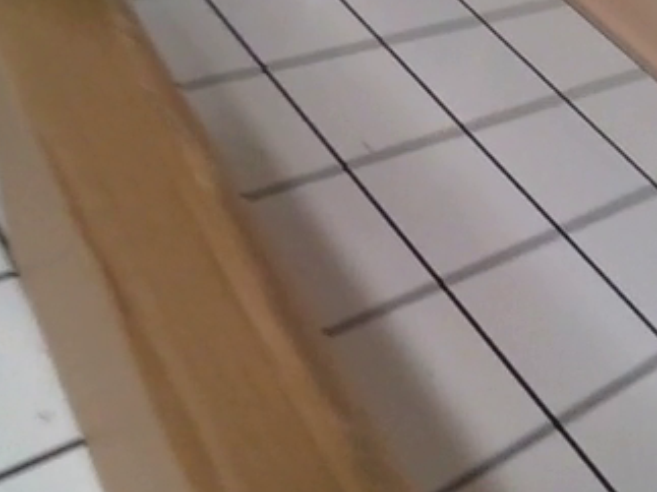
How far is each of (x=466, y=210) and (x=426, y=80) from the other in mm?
125

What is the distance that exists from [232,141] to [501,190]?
172 mm

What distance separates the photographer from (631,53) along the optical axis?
672 mm

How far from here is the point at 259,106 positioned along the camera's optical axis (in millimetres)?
520

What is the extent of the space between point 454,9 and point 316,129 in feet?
0.67

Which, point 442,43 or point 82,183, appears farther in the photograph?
point 442,43

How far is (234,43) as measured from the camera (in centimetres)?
55.8

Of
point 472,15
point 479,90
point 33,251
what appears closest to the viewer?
point 33,251

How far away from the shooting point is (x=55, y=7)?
274 mm

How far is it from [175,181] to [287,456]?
0.09 metres

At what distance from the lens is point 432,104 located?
55.8 cm

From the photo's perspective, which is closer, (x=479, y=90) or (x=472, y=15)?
(x=479, y=90)

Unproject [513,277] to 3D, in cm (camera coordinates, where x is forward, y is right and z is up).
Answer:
(46.7, 10.9, -1.9)

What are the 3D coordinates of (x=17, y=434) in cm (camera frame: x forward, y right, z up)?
(34.7, -13.4, -8.1)

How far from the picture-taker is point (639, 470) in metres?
0.40

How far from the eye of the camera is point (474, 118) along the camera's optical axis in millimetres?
558

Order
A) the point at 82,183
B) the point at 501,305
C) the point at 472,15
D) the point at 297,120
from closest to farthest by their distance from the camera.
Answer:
the point at 82,183, the point at 501,305, the point at 297,120, the point at 472,15

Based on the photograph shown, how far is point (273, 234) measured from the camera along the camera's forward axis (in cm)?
45.2

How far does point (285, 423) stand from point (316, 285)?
244 millimetres

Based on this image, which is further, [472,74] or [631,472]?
[472,74]

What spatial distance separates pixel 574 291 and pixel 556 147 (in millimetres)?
129

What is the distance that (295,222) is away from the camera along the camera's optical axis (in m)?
0.46

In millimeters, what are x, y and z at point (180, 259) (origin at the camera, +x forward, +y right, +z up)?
(218, -40, -4)
